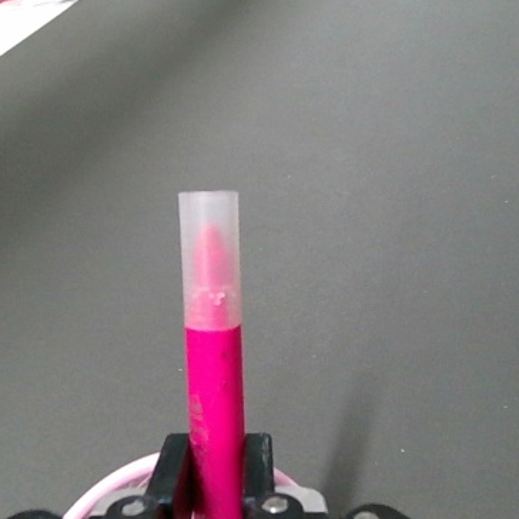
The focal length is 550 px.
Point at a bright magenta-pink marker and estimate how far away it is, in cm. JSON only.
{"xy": [208, 214], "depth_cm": 13.5}
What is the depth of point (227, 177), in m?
0.422
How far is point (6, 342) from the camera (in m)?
0.325
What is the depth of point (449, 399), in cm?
28.7
